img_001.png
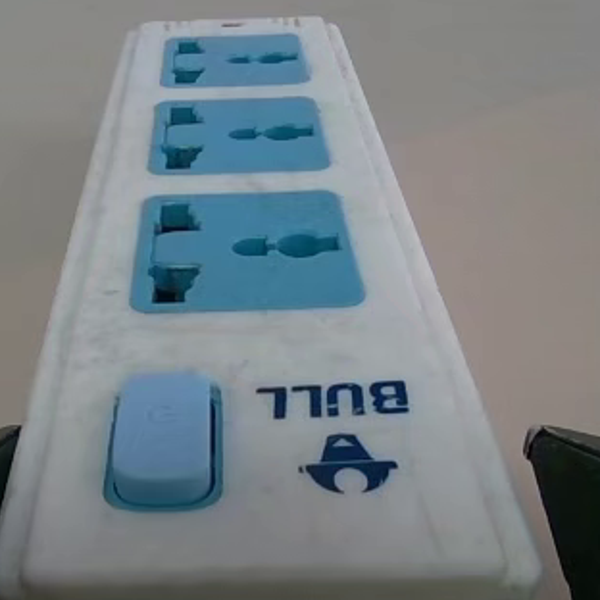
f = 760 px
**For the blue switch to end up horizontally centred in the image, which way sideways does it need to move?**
right

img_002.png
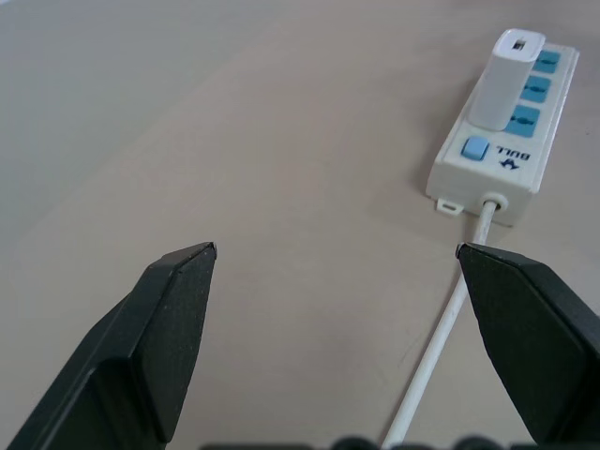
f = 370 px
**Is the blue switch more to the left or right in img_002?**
right

